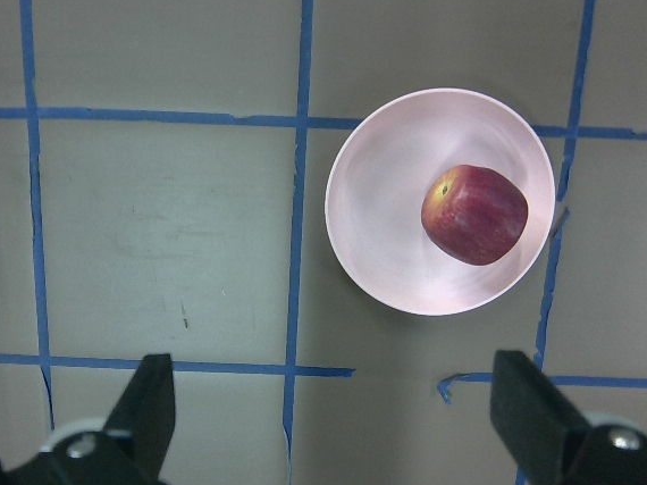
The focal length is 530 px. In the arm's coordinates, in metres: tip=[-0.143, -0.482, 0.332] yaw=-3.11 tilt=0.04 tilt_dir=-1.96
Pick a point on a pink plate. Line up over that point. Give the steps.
Pink plate: at (386, 195)
Spot straight below the gripper: (307, 220)
Offset right in the picture ≈ 0.071 m
Offset up in the picture ≈ 0.022 m
Picture right, in the arm's axes = (cos(yaw), sin(yaw)) = (cos(-3.11), sin(-3.11)) = (-1.000, -0.032)
Picture up, in the arm's axes = (-sin(yaw), cos(yaw)) = (0.032, -1.000)
Move = offset right * picture right + offset up * picture up = 0.071 * (-1.000, -0.032) + 0.022 * (0.032, -1.000) = (-0.070, -0.024) m
Target = tip + move = (-0.143, -0.482) + (-0.070, -0.024) = (-0.213, -0.506) m
Length of the move = sqrt((-0.070)^2 + (-0.024)^2) = 0.074 m
Lined up before the move (within 0.02 m)? 0.074 >= 0.02, so no
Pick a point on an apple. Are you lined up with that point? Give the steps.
Apple: at (475, 212)
Spot straight below the gripper: (307, 220)
Offset right in the picture ≈ 0.126 m
Offset up in the picture ≈ 0.015 m
Picture right, in the arm's axes = (cos(yaw), sin(yaw)) = (cos(-3.11), sin(-3.11)) = (-1.000, -0.032)
Picture up, in the arm's axes = (-sin(yaw), cos(yaw)) = (0.032, -1.000)
Move = offset right * picture right + offset up * picture up = 0.126 * (-1.000, -0.032) + 0.015 * (0.032, -1.000) = (-0.126, -0.019) m
Target = tip + move = (-0.143, -0.482) + (-0.126, -0.019) = (-0.269, -0.501) m
Length of the move = sqrt((-0.126)^2 + (-0.019)^2) = 0.127 m
Lined up (within 0.02 m)? 0.127 >= 0.02, so no
